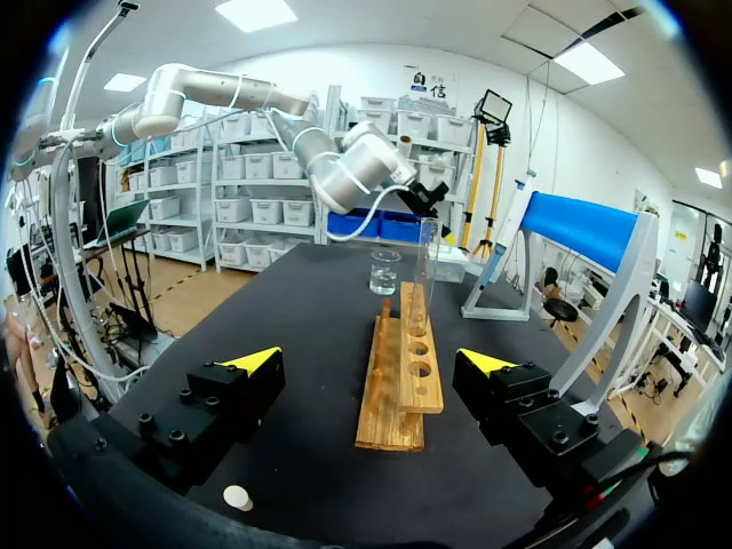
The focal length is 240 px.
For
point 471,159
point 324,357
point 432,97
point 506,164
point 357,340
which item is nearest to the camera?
point 324,357

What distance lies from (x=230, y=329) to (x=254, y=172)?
198.2 centimetres

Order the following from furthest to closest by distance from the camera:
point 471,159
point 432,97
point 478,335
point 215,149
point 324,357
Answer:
point 432,97 > point 215,149 > point 471,159 > point 478,335 > point 324,357

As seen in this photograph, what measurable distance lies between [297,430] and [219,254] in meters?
2.515

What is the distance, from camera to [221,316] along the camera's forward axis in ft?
1.219

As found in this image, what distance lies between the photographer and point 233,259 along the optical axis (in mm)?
2126

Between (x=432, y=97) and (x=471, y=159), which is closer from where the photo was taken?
(x=471, y=159)

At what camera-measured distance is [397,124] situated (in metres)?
1.777

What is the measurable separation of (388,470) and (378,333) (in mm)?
216

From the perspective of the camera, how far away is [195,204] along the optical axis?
8.042 ft

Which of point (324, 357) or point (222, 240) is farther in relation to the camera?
point (222, 240)

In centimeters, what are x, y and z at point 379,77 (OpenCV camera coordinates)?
(8.3, -195.8, 190.7)

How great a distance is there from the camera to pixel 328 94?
5.193 feet

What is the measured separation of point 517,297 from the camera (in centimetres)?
55.4

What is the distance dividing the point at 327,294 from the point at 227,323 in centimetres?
21.9

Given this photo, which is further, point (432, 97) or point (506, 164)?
point (506, 164)

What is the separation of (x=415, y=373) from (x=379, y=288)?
32.7cm

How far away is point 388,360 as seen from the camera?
0.303 m

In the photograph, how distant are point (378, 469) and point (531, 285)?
44.3cm

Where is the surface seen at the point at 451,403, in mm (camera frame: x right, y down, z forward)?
(99, 167, 254)

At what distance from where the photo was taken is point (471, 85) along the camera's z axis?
183.2 centimetres

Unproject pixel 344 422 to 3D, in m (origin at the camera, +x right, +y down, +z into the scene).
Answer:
(-0.028, 0.167, 0.221)

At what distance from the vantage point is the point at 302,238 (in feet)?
7.631
